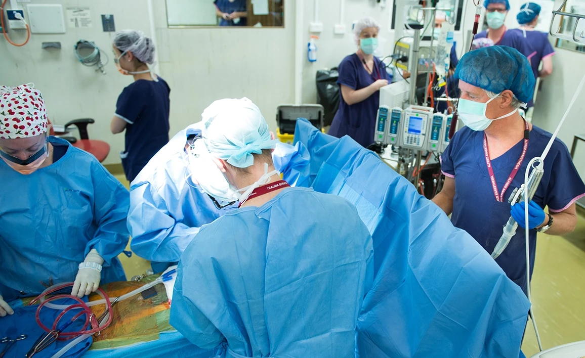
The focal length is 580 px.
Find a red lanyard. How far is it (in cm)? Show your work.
Location: (513, 171)
Opposite edges: (494, 195), (525, 120)
Size in the image = √((525 − 494)² + (195 − 120)²) = 81 px
Actual size ≈ 26.4 cm
Depth = focal length × actual size ÷ size in the image = 580 × 26.4 ÷ 81 = 189.0 cm
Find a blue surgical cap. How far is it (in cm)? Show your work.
Location: (498, 71)
Opposite edges: (459, 60), (535, 81)
Size in the image = √((535 − 459)² + (81 − 60)²) = 79 px
Actual size ≈ 25.3 cm
Depth = focal length × actual size ÷ size in the image = 580 × 25.3 ÷ 79 = 185.7 cm
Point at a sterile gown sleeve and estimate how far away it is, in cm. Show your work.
Location: (108, 215)
Opposite edges: (105, 168), (111, 263)
Size in the image = √((111 − 105)² + (263 − 168)²) = 95 px
Actual size ≈ 33.0 cm
Depth = focal length × actual size ÷ size in the image = 580 × 33.0 ÷ 95 = 201.5 cm
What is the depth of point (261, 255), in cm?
146.2
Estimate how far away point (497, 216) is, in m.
1.89
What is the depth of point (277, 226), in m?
1.46
